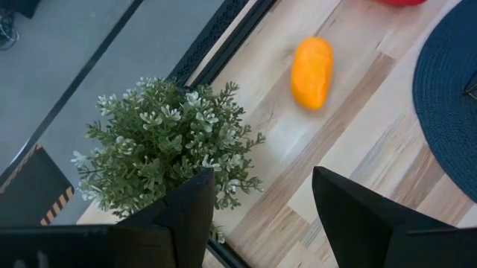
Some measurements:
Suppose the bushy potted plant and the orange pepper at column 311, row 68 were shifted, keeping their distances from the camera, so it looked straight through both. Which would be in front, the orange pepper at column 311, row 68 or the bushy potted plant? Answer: the bushy potted plant
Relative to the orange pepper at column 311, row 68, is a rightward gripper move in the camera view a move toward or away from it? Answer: toward
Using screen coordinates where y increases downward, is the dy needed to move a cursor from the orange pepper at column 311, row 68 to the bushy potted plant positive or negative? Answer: positive
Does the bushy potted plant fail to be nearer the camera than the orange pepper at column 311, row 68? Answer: no
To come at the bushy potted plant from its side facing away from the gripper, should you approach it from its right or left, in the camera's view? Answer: left
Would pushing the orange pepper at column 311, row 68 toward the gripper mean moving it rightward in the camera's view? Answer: no
